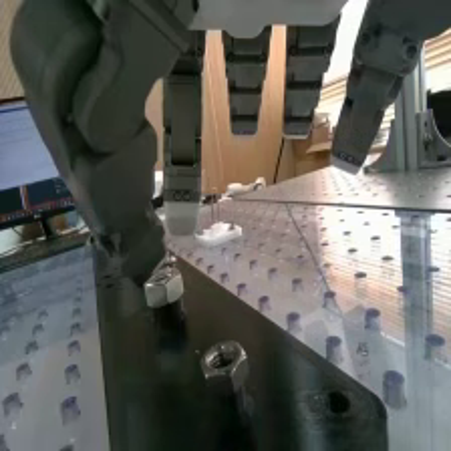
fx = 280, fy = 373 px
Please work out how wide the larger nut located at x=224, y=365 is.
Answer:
Looks like 1.2 cm.
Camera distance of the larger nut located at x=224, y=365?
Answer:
It's about 8.3 cm away.
